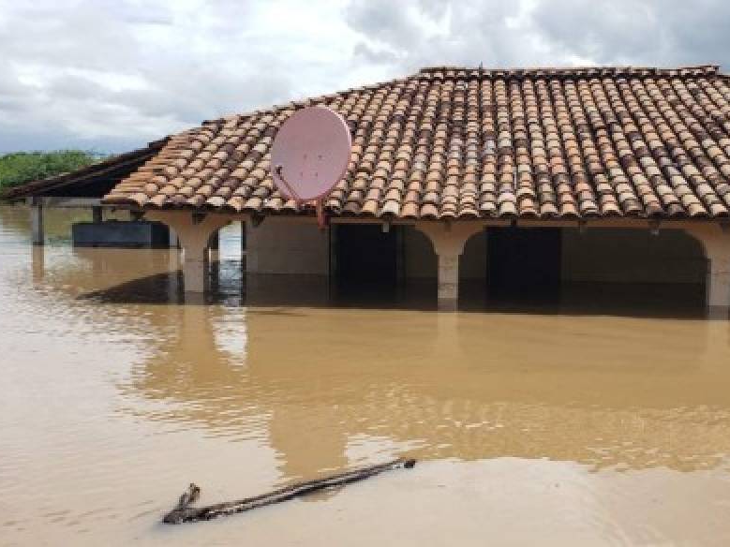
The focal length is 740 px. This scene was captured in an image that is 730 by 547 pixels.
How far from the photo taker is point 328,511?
4317 mm

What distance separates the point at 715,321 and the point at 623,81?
702 cm

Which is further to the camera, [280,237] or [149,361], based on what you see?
[280,237]

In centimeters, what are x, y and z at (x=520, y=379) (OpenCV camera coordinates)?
(156, 107, 728)

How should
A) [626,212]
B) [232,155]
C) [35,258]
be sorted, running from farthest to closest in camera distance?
[35,258] > [232,155] > [626,212]

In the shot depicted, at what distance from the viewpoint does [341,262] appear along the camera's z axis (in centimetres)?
1578

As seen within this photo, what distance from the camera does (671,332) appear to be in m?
9.59

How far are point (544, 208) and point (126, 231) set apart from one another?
16965 millimetres

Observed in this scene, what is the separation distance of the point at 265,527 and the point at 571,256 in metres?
12.0

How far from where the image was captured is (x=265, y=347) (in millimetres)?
8842

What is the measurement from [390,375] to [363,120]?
736 centimetres

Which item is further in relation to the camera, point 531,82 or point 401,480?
point 531,82

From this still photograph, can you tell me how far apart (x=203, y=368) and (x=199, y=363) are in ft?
0.79

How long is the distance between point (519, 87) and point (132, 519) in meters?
13.3

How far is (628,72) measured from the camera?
15.5m

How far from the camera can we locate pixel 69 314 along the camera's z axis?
1121 cm

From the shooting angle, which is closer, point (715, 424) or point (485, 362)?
point (715, 424)

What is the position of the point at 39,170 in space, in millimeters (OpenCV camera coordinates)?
(-30706, -9835, 72834)

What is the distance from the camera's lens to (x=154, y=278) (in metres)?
15.7

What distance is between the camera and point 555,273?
49.0ft

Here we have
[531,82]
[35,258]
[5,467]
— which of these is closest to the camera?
[5,467]

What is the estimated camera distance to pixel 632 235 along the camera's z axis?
48.0 ft

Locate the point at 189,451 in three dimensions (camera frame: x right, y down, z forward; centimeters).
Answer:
(-123, 126, 531)
